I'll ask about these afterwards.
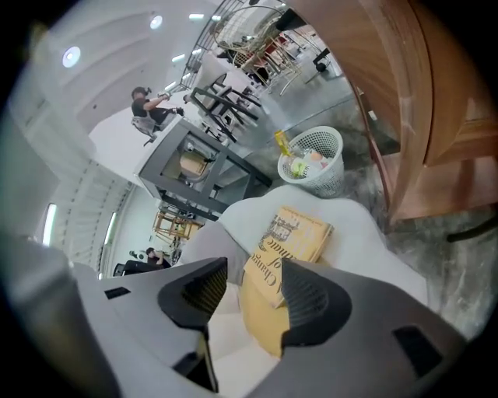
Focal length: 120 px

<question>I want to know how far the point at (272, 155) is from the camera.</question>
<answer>747 mm</answer>
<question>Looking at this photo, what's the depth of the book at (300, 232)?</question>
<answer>290 mm</answer>
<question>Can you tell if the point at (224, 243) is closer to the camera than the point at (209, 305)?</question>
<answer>no</answer>
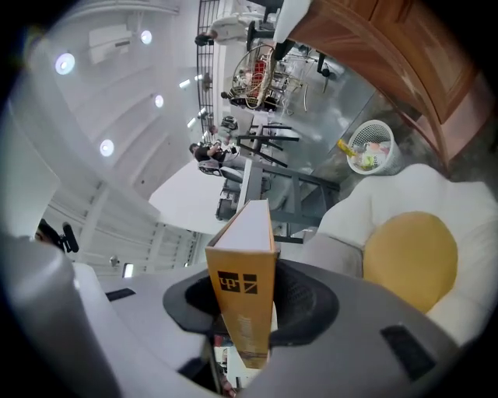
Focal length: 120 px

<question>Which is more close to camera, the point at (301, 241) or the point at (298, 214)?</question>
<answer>the point at (298, 214)</answer>
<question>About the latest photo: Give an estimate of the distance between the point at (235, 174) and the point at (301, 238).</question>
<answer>1343 mm</answer>
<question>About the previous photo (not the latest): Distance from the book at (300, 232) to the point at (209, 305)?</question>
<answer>269 mm</answer>
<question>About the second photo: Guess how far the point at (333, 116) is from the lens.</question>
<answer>628 mm</answer>
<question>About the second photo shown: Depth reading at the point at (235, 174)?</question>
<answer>1865 mm</answer>
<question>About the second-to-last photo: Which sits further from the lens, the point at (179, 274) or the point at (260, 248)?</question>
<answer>the point at (260, 248)</answer>
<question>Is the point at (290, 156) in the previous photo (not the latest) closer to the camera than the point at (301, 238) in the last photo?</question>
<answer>yes</answer>
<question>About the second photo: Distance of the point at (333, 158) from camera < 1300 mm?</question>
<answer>yes</answer>
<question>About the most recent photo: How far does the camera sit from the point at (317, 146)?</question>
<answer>808 mm</answer>
